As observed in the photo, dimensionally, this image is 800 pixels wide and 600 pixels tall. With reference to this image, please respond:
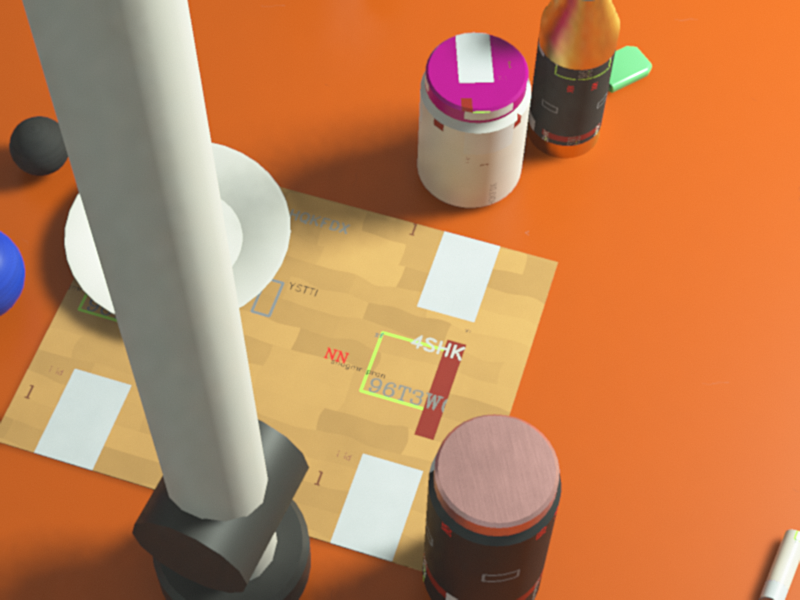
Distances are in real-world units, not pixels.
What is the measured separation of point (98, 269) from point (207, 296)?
42.7 cm

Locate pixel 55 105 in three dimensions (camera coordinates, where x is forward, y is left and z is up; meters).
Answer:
(0.584, 0.127, 0.072)

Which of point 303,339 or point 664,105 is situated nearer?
point 303,339

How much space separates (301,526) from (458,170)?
0.28m

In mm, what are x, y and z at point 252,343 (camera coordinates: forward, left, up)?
(1079, 100, -30)

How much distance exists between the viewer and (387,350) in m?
1.08

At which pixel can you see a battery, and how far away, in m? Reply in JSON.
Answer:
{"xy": [783, 567], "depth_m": 0.985}

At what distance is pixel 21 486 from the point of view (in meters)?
1.02

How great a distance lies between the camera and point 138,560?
998 mm

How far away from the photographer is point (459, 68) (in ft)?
3.49

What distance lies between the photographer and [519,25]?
4.044 ft

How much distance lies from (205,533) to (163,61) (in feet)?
1.23

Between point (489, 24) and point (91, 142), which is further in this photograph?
point (489, 24)

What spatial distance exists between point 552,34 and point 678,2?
0.22 meters

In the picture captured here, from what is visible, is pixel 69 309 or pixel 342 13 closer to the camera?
pixel 69 309

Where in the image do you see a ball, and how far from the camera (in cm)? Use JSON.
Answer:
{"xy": [38, 146], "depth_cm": 111.9}

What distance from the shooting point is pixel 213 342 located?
0.72 metres

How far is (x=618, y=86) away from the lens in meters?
1.19

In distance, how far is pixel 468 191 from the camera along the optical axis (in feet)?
3.67
